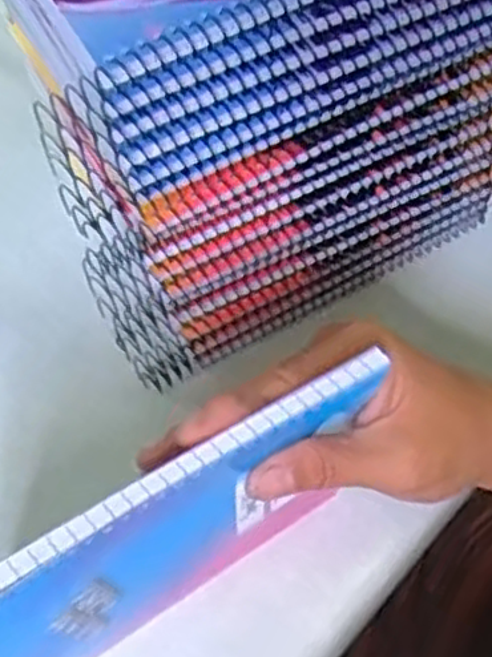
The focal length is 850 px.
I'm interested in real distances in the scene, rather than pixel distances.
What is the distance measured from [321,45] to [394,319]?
168 mm

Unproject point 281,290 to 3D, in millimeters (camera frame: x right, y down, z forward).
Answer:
(18, -19, 425)

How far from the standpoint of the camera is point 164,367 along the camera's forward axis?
409mm

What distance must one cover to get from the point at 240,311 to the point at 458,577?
234 mm

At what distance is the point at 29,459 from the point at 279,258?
0.512 ft

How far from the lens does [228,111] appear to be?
32.8 centimetres

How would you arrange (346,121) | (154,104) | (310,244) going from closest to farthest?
(154,104)
(346,121)
(310,244)

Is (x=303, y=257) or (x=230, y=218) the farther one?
(x=303, y=257)

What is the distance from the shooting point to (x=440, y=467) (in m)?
0.30

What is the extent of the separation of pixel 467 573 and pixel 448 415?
0.26 metres

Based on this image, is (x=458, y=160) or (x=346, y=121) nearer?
(x=346, y=121)

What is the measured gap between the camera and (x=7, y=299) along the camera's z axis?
45.6cm

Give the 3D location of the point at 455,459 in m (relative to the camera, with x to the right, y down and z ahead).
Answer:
(0.075, 0.047, 0.305)

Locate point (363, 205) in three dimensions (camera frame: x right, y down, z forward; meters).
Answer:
(0.057, -0.060, 0.412)

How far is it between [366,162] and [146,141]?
11.9cm

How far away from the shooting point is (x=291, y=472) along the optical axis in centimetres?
29.4

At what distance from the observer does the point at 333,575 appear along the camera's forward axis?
38.4cm

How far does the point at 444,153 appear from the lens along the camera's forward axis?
0.42 meters

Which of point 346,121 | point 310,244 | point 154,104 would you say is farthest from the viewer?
point 310,244

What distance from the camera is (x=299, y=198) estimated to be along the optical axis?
389mm

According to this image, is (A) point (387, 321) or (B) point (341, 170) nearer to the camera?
(B) point (341, 170)

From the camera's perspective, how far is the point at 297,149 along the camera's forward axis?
14.24 inches

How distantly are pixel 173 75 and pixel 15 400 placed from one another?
197 millimetres
